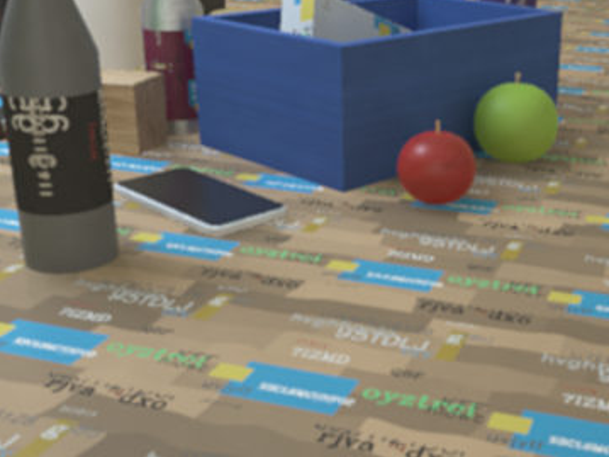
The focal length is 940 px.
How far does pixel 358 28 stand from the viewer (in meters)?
0.863

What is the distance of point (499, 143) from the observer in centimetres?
81.0

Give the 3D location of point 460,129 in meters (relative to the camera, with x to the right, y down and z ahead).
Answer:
(0.143, -0.091, 0.850)

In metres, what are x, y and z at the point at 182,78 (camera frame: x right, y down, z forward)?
(-0.116, -0.144, 0.930)

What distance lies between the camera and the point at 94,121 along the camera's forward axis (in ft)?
2.021

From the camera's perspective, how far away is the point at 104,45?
123.0 cm

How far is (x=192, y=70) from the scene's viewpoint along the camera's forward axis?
93.2cm

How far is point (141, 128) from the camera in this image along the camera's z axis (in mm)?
883

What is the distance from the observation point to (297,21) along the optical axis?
0.831 metres

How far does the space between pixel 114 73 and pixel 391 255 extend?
0.385 m

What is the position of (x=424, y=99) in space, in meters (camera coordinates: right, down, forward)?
(0.104, -0.112, 0.808)

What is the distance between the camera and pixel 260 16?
907 millimetres

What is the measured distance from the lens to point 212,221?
694 millimetres
